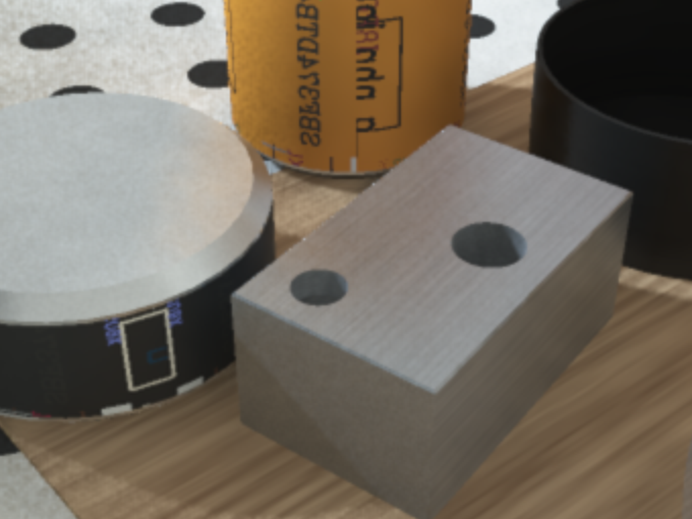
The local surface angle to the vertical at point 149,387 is 0 degrees.
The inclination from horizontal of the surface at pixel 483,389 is 90 degrees.
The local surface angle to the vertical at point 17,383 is 0 degrees.
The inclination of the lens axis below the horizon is 37 degrees.
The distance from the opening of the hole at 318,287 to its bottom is 0.6 cm.
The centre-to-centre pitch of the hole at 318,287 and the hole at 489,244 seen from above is 3.7 cm.
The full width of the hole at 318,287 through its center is 1.1 cm.
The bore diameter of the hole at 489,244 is 1.6 cm.
